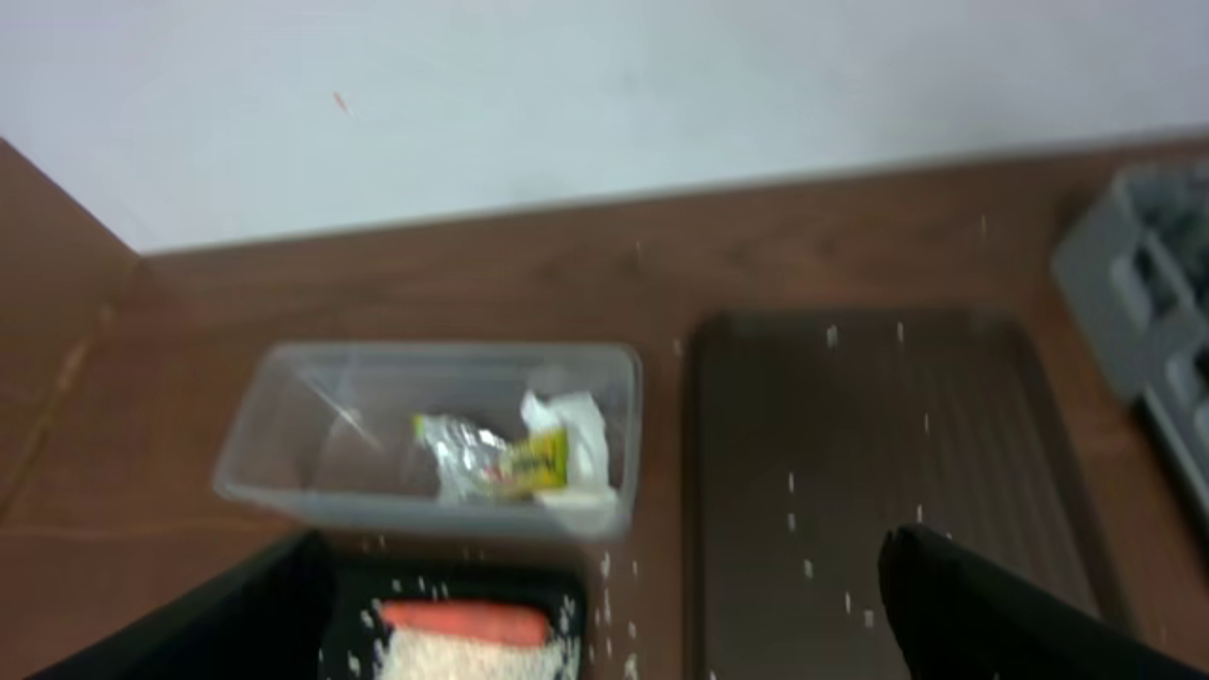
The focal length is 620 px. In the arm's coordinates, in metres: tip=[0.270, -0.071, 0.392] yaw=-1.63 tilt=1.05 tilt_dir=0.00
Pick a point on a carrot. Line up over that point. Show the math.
Carrot: at (505, 624)
Going straight down, the gripper lands: below the picture
Error right in the picture ≈ -0.108 m
Error up in the picture ≈ 0.051 m
Picture right, in the arm's axes = (cos(yaw), sin(yaw)) = (cos(-1.63), sin(-1.63)) = (-0.059, -0.998)
Picture up, in the arm's axes = (-sin(yaw), cos(yaw)) = (0.998, -0.059)
Move = error right × picture right + error up × picture up = -0.108 × (-0.059, -0.998) + 0.051 × (0.998, -0.059) = (0.057, 0.105) m
New position = tip + move = (0.270, -0.071) + (0.057, 0.105) = (0.327, 0.034) m
Length of the move = √(0.057² + 0.105²) = 0.119 m
Lined up already (within 0.02 m)? 0.119 ≥ 0.02, so no
